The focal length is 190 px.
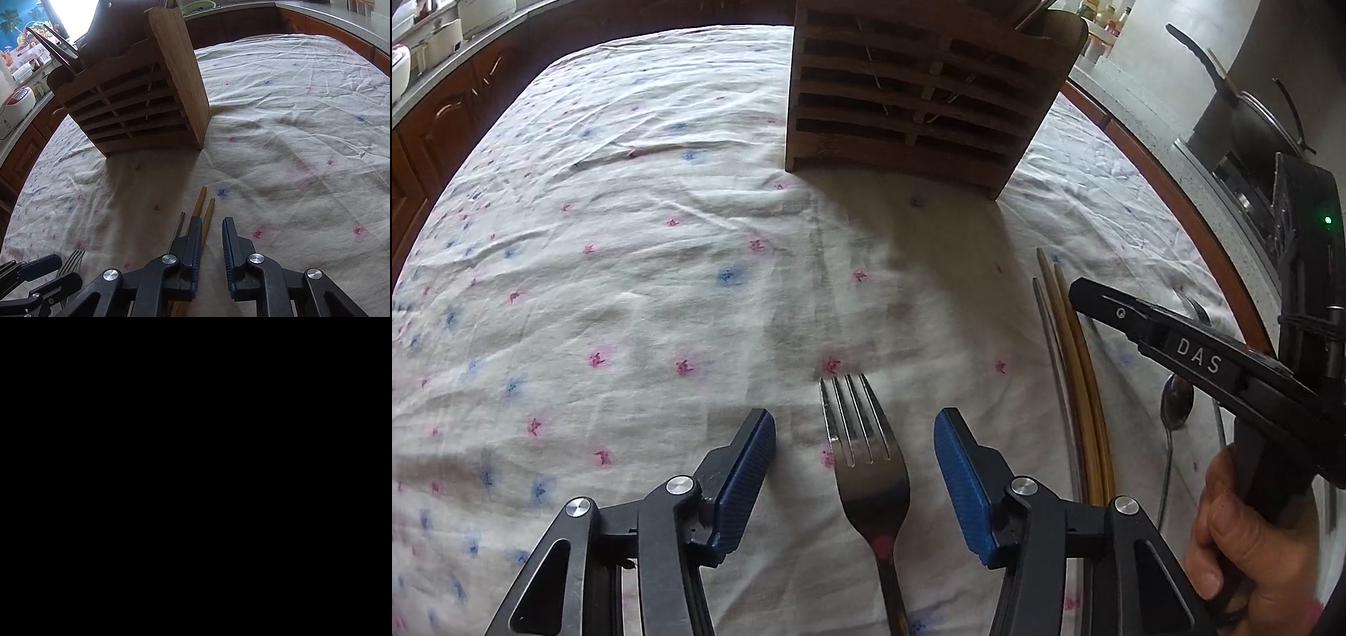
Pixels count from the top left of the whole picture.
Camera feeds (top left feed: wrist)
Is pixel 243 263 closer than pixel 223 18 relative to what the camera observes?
Yes

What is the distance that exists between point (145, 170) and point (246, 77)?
19.8 centimetres

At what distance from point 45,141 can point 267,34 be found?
4.967 feet

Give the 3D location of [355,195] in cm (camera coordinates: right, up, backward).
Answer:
(12.2, -2.6, -10.6)

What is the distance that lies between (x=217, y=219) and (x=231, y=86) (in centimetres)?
19.2

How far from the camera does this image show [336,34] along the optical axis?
385 mm

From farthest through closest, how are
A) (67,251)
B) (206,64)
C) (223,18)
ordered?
(223,18)
(206,64)
(67,251)

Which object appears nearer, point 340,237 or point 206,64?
point 340,237

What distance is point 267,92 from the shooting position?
0.222m

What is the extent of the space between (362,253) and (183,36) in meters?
0.227

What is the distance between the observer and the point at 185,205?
0.154 meters

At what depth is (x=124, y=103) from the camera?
0.164 meters

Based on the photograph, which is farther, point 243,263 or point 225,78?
point 225,78

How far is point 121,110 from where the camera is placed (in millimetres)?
174

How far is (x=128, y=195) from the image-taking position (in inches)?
7.15

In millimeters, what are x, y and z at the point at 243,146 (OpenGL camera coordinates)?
(45, 11, -175)

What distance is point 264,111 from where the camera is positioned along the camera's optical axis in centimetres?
19.9

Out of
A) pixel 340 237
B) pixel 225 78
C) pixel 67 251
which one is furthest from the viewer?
pixel 225 78

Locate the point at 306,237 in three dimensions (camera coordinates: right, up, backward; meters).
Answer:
(0.074, -0.052, -0.105)

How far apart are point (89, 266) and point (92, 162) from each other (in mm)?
149

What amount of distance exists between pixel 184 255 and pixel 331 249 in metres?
0.096

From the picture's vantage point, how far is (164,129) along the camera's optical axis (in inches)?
7.30

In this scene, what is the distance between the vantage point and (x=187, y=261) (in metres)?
0.076
